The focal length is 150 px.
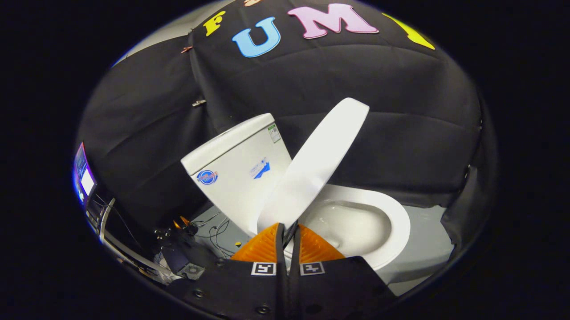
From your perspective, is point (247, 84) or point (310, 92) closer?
point (310, 92)

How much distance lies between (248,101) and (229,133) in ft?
1.94

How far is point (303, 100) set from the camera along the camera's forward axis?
0.63m

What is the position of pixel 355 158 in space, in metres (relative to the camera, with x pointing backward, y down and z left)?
(-0.681, -0.040, -0.334)

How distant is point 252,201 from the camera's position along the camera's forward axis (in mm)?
427

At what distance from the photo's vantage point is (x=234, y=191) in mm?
382

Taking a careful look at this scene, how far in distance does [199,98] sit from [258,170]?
1016 millimetres

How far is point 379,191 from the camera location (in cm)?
67.8

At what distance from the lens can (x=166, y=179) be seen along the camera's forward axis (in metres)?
0.81

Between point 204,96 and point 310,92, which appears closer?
point 310,92

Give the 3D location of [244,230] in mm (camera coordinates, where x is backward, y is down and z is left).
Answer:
(-407, 236, 141)

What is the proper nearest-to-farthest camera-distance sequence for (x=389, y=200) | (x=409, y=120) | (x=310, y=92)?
(x=389, y=200), (x=409, y=120), (x=310, y=92)

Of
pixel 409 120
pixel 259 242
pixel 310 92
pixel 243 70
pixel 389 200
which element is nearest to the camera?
pixel 259 242

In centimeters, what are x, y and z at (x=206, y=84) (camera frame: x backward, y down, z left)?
(-86.3, -75.3, 66.0)

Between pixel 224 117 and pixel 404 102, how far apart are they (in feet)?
3.80

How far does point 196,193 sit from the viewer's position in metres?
1.02

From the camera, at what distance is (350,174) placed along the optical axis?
759mm

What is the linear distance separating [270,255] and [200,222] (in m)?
1.23

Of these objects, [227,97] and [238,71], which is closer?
[238,71]

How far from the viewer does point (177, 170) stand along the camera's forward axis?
2.864 feet

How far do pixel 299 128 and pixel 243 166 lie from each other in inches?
18.04

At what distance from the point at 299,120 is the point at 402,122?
1.656ft

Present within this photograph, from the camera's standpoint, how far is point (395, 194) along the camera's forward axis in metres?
0.61
